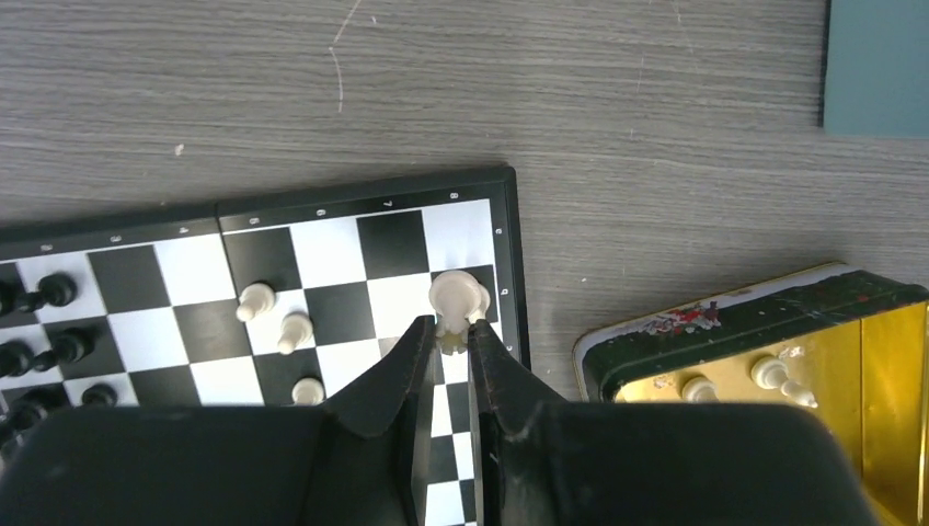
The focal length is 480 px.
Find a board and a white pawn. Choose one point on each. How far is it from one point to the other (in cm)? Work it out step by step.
Board: at (350, 247), depth ≈ 22.9 cm
White pawn: at (256, 300), depth ≈ 22.1 cm
Offset across the image ≈ 4.9 cm
Depth offset = 22.9 - 22.1 = 0.8 cm
Total distance = √(offset across the image² + depth offset²) = √(4.9² + 0.8²) = 5.0 cm
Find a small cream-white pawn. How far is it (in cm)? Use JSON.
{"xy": [769, 372], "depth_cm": 27.5}
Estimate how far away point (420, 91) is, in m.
0.23
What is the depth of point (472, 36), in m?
0.22
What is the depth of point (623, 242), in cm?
25.6
